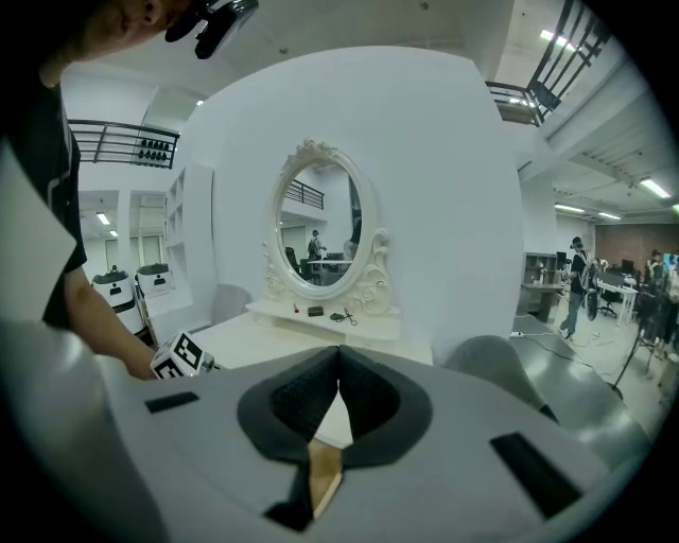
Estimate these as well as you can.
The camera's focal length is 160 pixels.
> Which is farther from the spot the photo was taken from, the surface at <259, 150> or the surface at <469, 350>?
the surface at <259, 150>
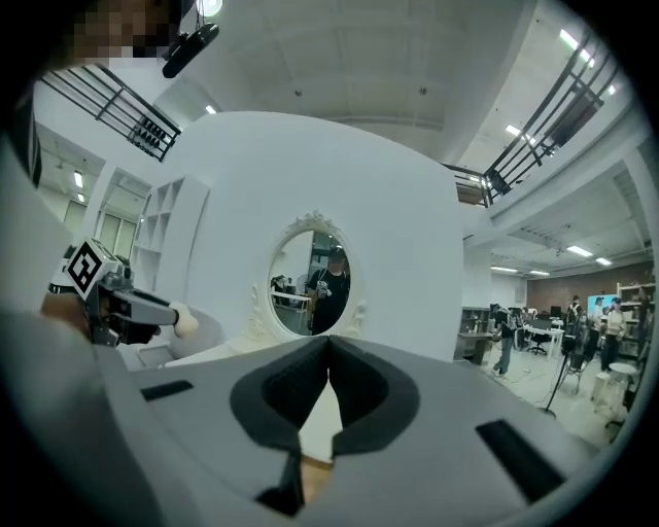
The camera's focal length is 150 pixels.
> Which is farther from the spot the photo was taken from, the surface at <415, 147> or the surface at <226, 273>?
the surface at <415, 147>
